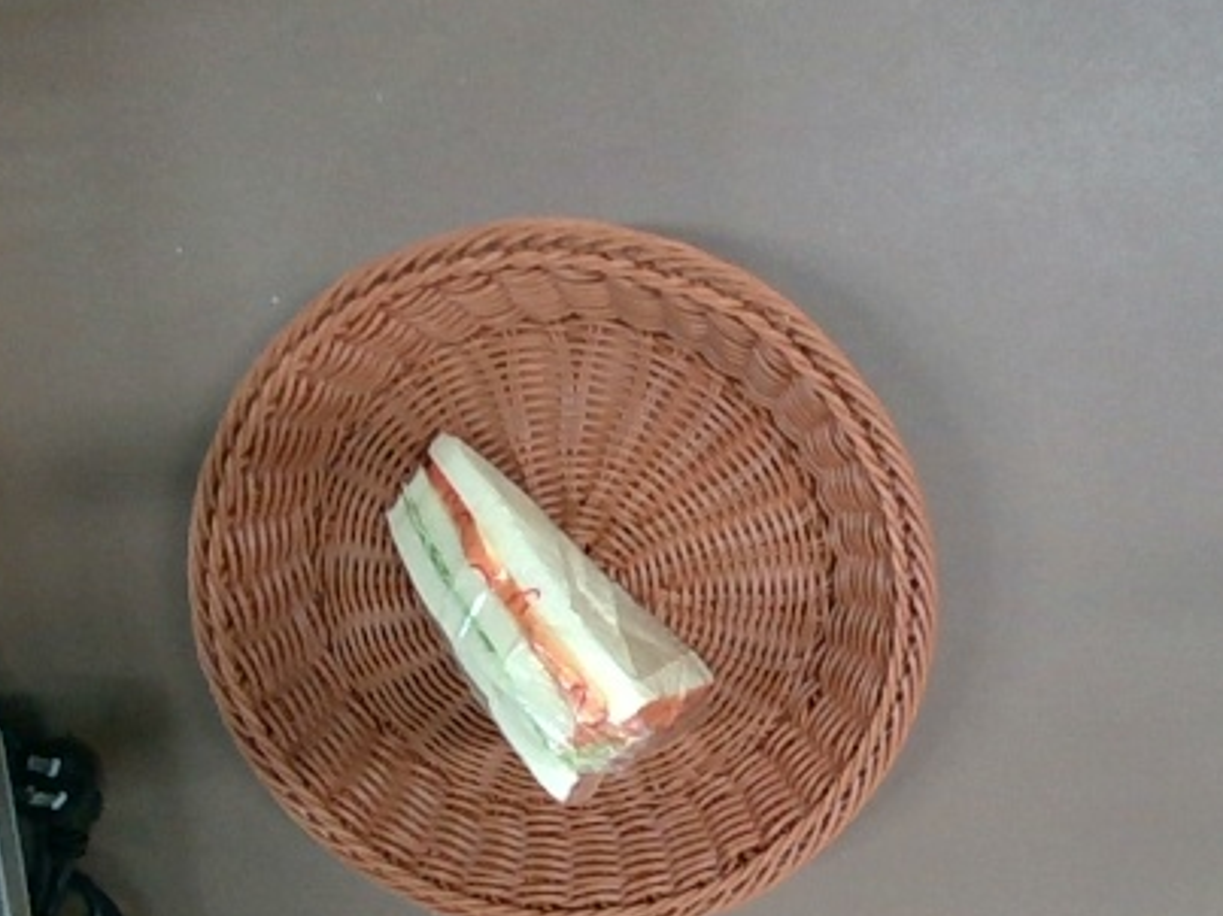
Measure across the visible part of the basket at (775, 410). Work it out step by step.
Real size ≈ 29.0 cm
Opposite edges: (189, 579), (936, 579)
Size in pixels = 936 − 189 = 747 px
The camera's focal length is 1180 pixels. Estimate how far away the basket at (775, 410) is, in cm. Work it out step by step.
Distance from the camera = focal length × real size / size in pixels = 1180 × 29.0 / 747 = 45.8 cm
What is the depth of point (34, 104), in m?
0.461
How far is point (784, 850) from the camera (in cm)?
48.1
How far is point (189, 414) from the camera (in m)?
0.496
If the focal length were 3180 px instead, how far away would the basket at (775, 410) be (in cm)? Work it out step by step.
Distance from the camera = focal length × real size / size in pixels = 3180 × 29.0 / 747 = 123.5 cm
